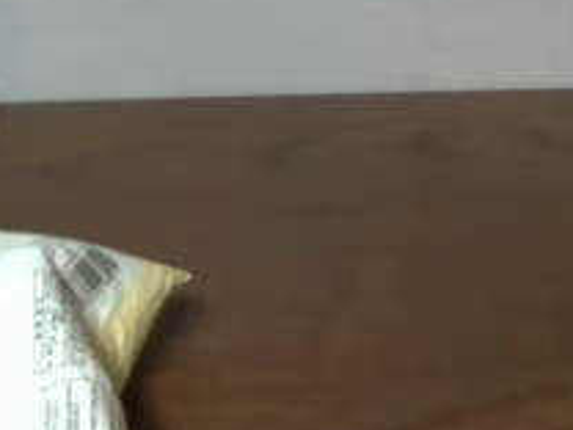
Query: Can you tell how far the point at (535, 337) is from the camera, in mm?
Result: 380 mm
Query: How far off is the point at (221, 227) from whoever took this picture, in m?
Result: 0.462 m
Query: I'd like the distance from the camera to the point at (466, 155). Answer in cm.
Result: 52.7 cm
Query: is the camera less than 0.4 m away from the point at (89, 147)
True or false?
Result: False
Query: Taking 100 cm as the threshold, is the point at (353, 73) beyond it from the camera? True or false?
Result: False
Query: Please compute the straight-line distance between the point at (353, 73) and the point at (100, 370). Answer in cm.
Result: 36.2 cm
